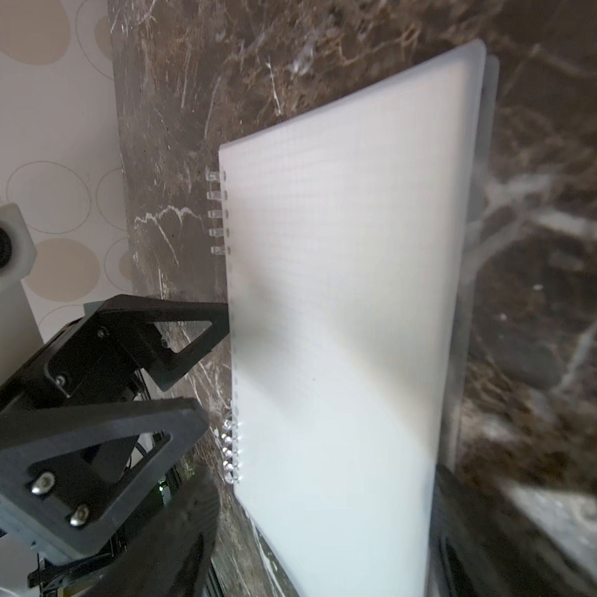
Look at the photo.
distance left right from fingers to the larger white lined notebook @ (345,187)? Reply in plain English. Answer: Maybe 0.8 centimetres to the right.
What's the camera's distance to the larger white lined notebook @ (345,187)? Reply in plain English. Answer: I'd estimate 11.7 centimetres.
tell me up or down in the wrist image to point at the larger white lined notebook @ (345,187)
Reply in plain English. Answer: The gripper should go up.
